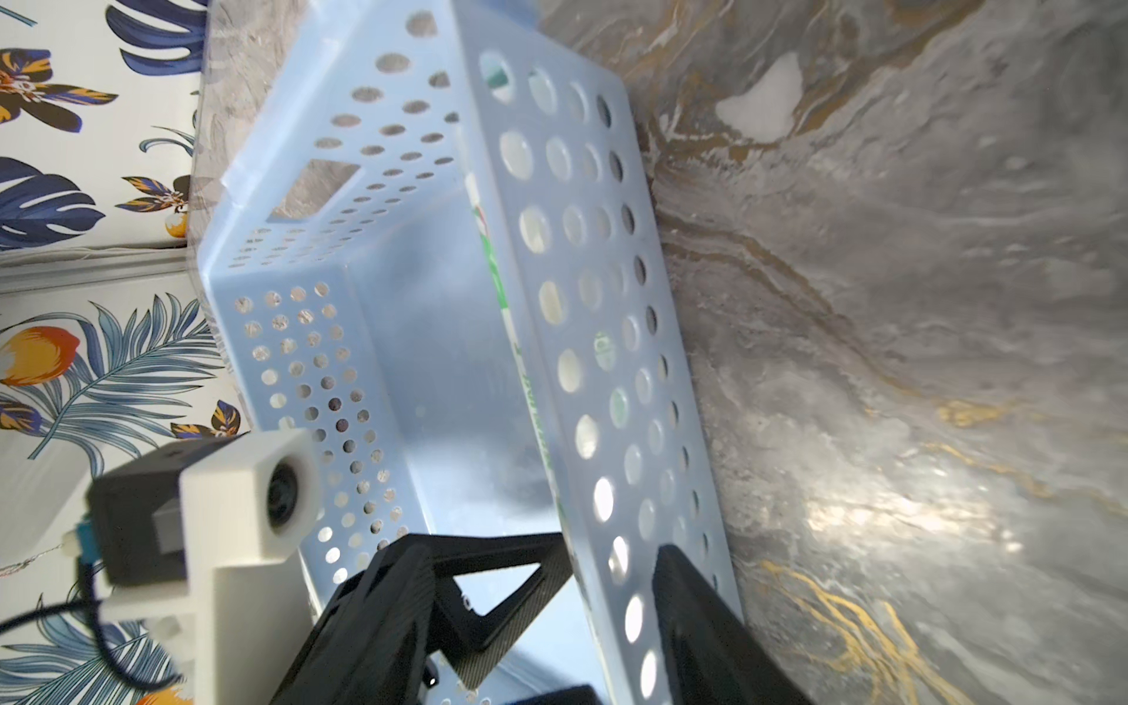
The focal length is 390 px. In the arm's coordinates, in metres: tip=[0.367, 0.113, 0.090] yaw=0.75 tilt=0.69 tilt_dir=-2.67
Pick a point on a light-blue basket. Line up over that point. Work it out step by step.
Light-blue basket: at (448, 321)
Where the gripper would land: (674, 437)
Offset right in the image ≈ -0.134 m
Offset up in the image ≈ 0.024 m
Image right, in the arm's axes = (cos(yaw), sin(yaw)) = (cos(0.75), sin(0.75)) = (0.732, 0.682)
Image up, in the arm's axes = (-sin(yaw), cos(yaw)) = (-0.682, 0.732)
Move = offset right × image right + offset up × image up = -0.134 × (0.732, 0.682) + 0.024 × (-0.682, 0.732) = (-0.114, -0.074) m
Goal = tip + move = (0.367, 0.113) + (-0.114, -0.074) = (0.253, 0.039) m
Length of the move = √((-0.114)² + (-0.074)²) = 0.136 m
Lined up to begin with (within 0.02 m)? 0.136 ≥ 0.02, so no
